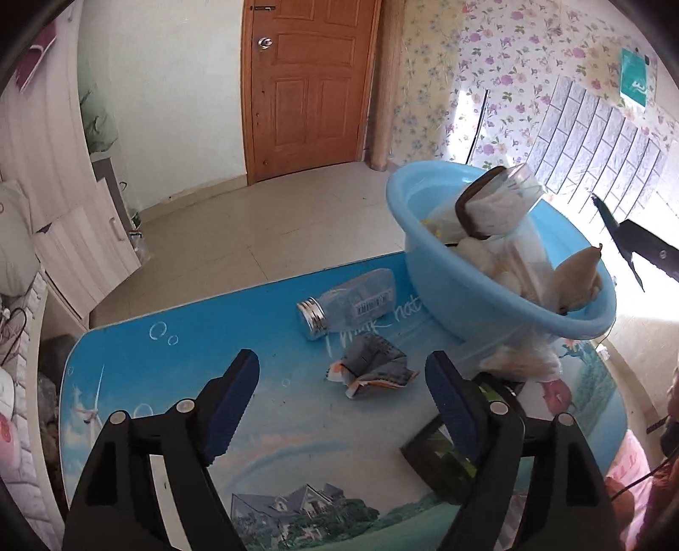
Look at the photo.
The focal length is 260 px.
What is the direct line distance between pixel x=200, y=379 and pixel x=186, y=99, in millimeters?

1384 millimeters.

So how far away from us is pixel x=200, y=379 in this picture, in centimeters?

16.9 centimeters.

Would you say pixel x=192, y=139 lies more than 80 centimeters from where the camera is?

Yes.

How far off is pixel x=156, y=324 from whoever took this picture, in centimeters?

19.7 centimeters.

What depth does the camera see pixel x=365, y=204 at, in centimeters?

140.2 centimeters.

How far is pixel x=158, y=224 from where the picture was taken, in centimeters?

115.6 centimeters.

